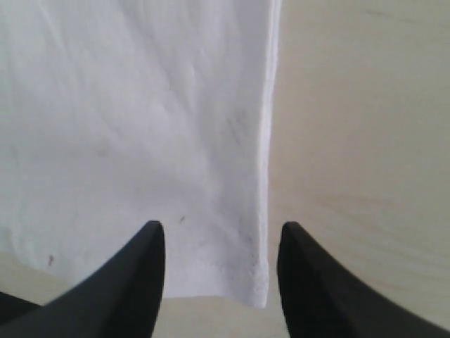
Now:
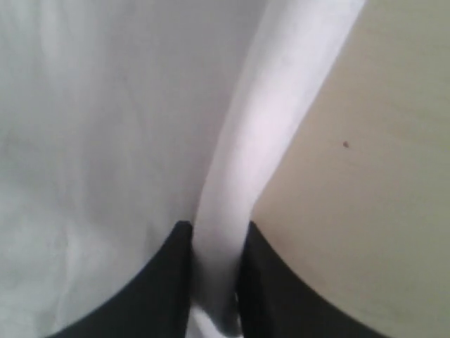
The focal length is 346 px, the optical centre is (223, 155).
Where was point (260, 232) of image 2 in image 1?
on the gripper
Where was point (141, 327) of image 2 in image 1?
on the gripper
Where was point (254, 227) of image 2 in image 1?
on the gripper
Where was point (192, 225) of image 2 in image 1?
on the gripper
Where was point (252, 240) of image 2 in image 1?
on the gripper
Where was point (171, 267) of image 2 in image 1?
on the gripper
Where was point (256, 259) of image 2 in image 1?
on the gripper
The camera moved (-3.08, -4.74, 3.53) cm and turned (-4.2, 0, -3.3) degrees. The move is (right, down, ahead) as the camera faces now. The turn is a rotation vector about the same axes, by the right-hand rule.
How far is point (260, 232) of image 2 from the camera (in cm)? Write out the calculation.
In image 1: it moves with the camera, so can't triangulate
Depth by eye ≈ 10.7 cm
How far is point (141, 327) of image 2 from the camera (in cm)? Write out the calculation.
In image 1: it moves with the camera, so can't triangulate
Depth by eye ≈ 6.1 cm
